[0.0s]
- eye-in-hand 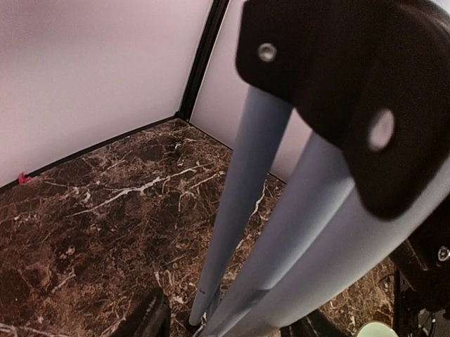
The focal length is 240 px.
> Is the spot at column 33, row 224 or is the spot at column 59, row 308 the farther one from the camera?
the spot at column 33, row 224
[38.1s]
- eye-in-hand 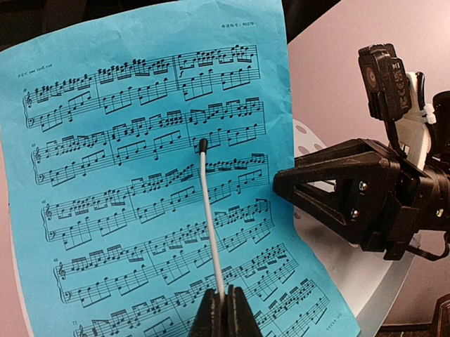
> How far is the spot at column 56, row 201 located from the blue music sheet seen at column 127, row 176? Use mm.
53 mm
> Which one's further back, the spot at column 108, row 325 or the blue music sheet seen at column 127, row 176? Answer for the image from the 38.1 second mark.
the blue music sheet seen at column 127, row 176
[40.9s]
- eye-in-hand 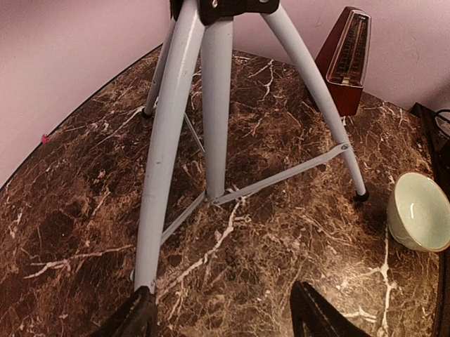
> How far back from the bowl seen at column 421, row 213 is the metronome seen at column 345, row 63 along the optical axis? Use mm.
92 mm
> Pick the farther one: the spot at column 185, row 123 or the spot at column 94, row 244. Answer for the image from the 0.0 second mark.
the spot at column 185, row 123
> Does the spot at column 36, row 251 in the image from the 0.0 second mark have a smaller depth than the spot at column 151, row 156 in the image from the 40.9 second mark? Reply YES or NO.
NO
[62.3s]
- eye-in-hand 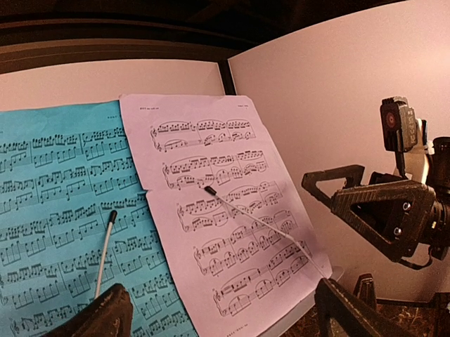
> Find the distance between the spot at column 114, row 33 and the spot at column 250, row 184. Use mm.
2742 mm
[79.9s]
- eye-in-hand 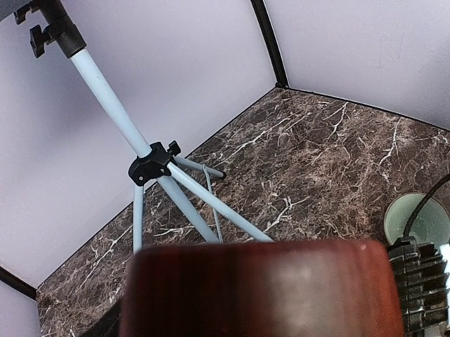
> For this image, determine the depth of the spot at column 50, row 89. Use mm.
458 mm
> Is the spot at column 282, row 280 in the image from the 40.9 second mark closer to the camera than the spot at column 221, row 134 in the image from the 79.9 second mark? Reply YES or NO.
YES
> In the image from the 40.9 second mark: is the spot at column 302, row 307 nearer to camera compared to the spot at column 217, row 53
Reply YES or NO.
YES
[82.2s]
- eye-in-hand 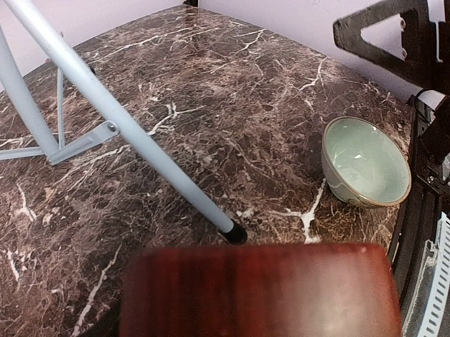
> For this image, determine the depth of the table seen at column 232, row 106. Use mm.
343 mm
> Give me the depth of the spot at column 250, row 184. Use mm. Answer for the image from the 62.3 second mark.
303 mm
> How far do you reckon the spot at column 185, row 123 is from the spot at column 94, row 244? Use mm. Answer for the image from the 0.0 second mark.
433 mm
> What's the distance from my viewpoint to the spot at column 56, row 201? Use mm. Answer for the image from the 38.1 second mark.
132 mm
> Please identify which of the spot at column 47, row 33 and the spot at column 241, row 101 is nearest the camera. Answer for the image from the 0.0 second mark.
the spot at column 47, row 33
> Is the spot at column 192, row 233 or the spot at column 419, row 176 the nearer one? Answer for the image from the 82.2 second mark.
the spot at column 192, row 233
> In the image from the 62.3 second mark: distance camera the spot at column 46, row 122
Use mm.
200 mm
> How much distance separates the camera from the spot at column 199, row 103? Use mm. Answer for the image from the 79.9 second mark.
726 mm
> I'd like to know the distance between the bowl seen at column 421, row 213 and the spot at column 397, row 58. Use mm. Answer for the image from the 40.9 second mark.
409 mm
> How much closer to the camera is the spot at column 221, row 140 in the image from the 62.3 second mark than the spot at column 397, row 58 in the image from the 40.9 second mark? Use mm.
128 mm
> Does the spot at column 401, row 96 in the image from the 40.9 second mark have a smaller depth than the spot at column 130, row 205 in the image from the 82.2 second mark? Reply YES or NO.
NO
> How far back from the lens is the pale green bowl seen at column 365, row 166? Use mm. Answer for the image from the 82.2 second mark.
259 mm
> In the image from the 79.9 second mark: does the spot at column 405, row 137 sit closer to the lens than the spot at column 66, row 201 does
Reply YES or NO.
YES
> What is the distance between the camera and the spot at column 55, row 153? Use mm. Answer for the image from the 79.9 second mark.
520 mm
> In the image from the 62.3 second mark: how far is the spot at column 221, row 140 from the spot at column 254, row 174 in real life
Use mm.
62 mm
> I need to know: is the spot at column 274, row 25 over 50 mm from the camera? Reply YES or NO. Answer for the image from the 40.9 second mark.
YES
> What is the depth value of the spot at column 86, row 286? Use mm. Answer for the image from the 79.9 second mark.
504 mm
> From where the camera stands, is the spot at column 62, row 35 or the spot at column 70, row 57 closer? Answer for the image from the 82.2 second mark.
the spot at column 70, row 57
